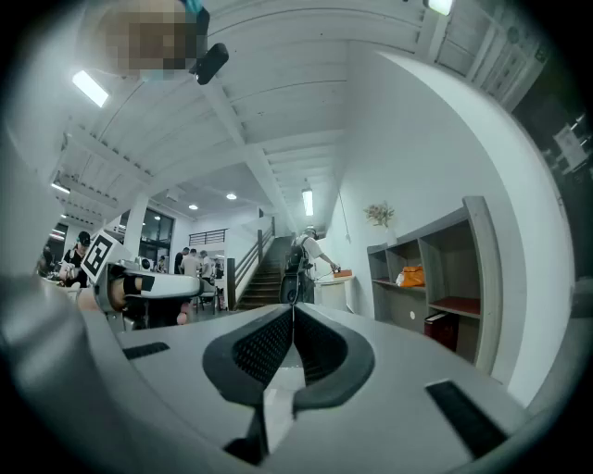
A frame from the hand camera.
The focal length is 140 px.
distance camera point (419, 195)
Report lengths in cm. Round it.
approximately 56 cm

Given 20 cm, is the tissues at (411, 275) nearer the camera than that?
nope

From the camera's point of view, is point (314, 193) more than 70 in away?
yep

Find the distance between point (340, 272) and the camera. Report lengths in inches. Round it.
approximately 78 in

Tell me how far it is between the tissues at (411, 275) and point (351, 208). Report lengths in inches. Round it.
approximately 55 in

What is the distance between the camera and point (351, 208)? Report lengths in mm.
approximately 1786 mm

